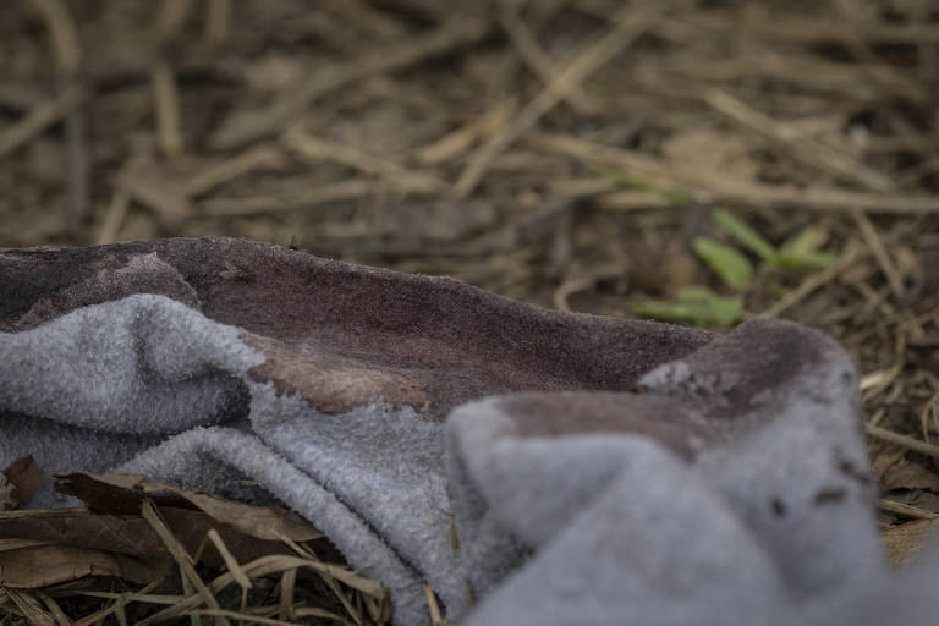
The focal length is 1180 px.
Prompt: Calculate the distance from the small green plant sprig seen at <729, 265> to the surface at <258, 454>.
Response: The small green plant sprig seen at <729, 265> and the surface at <258, 454> are 7.8 in apart.

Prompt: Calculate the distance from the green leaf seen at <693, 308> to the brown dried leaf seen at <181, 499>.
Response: The green leaf seen at <693, 308> and the brown dried leaf seen at <181, 499> are 7.1 in apart.

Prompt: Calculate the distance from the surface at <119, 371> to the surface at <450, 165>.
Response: The surface at <119, 371> and the surface at <450, 165> are 9.8 in apart.

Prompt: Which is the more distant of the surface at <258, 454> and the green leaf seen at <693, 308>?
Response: Of the surface at <258, 454> and the green leaf seen at <693, 308>, the more remote from the camera is the green leaf seen at <693, 308>.

